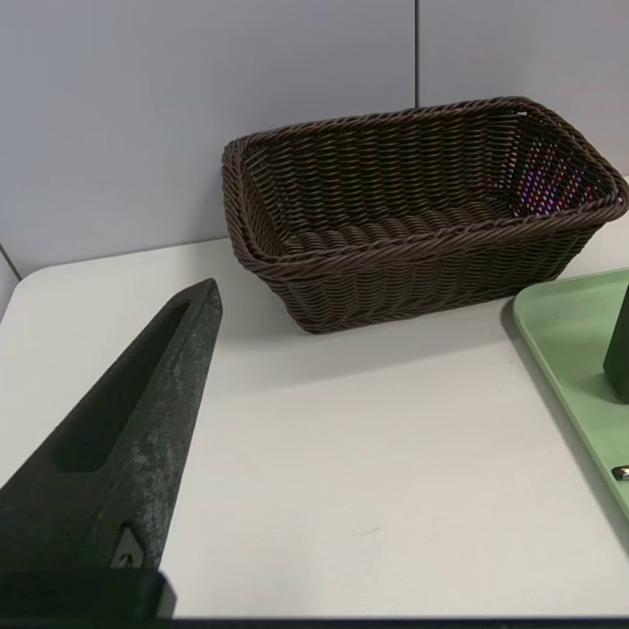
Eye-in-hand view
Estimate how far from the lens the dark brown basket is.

22.3 inches.

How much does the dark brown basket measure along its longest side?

11.4 inches.

